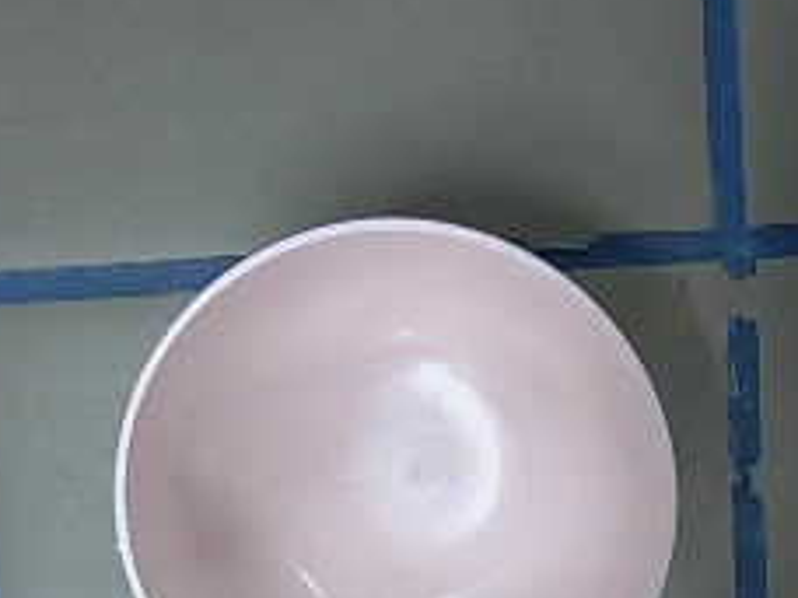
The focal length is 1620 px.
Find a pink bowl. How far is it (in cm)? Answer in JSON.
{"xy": [400, 470], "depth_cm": 48.8}
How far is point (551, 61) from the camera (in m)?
0.474
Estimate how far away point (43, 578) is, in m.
0.500
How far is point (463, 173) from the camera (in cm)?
48.0
